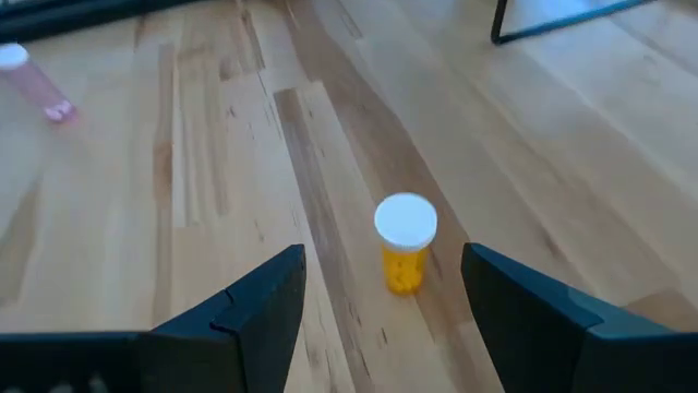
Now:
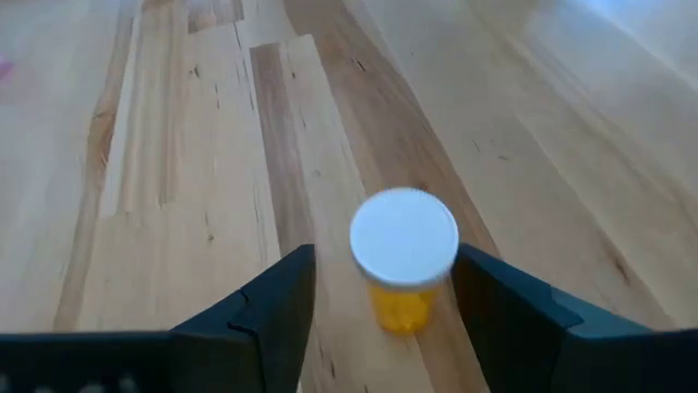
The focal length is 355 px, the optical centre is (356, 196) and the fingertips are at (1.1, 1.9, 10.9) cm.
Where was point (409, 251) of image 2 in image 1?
[411, 228]
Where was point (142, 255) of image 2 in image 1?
[211, 253]
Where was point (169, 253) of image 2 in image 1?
[232, 251]
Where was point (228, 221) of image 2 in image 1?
[273, 225]
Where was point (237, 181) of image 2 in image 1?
[276, 196]
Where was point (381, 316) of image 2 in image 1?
[389, 281]
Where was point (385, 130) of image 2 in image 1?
[384, 154]
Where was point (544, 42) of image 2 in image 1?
[498, 84]
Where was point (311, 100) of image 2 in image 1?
[326, 133]
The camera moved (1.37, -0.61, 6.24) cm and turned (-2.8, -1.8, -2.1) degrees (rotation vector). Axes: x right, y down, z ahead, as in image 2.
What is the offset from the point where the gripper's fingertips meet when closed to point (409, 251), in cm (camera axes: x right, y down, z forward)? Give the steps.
Match in image 1: (411, 228)
Lens distortion: small
Corrected for the turn = (411, 228) rotated by (2.8, 1.8, 2.1) degrees = (421, 213)
Disparity in y = 213 - 251 = -38 px
Pixels from centre = 213 - 196 = 17 px
Depth = (focal length * move down - pixels from centre * move ahead) / disparity = (355 * (-0.61) - 17 * 6.24) / (-38) = (-216.55 - 106.08) / (-38) = -322.63 / (-38) = 8.5 cm
Right of the camera = (x - centre x) * depth / focal length = (409 - 356) * 8.5 / 355 = 1.3 cm
Down from the camera = (y - centre y) * depth / focal length = (251 - 196) * 8.5 / 355 = 1.3 cm
From the fingertips = (right, down, depth) - fingertips = (1.3, 1.3, 8.5) - (1.1, 1.9, 10.9) = (0.2, -0.6, -2.4) cm
Between the fingers? maybe
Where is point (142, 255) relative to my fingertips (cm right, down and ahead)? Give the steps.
Match in image 1: (211, 253)
Lens distortion: small
Corrected for the turn = (211, 253) rotated by (2.8, 1.8, 2.1) degrees = (223, 230)
Disparity in x = 223 - 142 = 81 px
Pixels from centre = 223 - 356 = -133 px
Depth = (focal length * move right - pixels from centre * move ahead) / disparity = (355 * 1.37 - (-133) * 6.24) / 81 = (486.35 - (-829.92)) / 81 = 1316.27 / 81 = 16.3 cm
Right of the camera = (x - centre x) * depth / focal length = (142 - 356) * 16.3 / 355 = -9.8 cm
Down from the camera = (y - centre y) * depth / focal length = (255 - 196) * 16.3 / 355 = 2.7 cm
From the fingertips = (right, down, depth) - fingertips = (-9.8, 2.7, 16.3) - (1.1, 1.9, 10.9) = (-10.9, 0.8, 5.4) cm
Between the fingers? no
